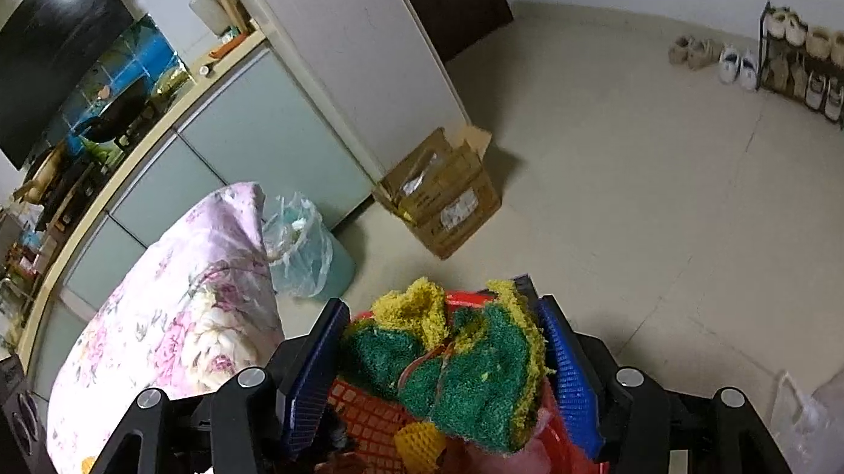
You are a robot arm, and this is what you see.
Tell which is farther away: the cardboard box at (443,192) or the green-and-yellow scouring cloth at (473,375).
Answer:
the cardboard box
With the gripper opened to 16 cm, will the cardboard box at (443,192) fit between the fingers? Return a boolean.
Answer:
false
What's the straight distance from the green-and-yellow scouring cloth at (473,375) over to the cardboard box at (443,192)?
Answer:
90.7 cm
